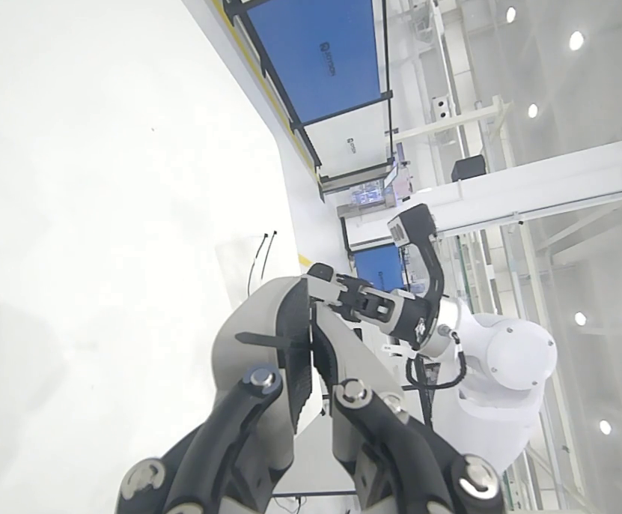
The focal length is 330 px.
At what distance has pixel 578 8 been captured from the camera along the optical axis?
3.583 meters

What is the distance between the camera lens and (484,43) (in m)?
4.540

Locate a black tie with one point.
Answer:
[265, 237]

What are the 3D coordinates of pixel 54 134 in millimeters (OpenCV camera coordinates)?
(-159, -74, 213)

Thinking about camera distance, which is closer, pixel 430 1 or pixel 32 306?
pixel 32 306

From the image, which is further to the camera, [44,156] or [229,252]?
[229,252]

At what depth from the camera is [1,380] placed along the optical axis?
0.152 m

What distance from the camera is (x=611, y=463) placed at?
11.444 ft

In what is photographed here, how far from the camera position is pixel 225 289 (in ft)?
1.260

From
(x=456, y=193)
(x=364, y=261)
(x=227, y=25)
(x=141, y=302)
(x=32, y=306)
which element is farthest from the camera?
(x=364, y=261)

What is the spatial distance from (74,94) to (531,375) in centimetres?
45.1

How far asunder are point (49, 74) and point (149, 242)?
12.1 cm

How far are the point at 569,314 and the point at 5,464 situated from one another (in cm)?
501.1

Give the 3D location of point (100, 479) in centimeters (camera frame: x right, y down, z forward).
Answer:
(-12.8, 13.6, 18.5)

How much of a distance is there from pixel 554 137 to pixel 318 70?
3.119 m

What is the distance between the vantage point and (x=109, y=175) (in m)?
0.250

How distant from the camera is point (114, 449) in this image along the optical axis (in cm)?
19.9

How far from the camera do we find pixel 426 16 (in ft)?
14.240
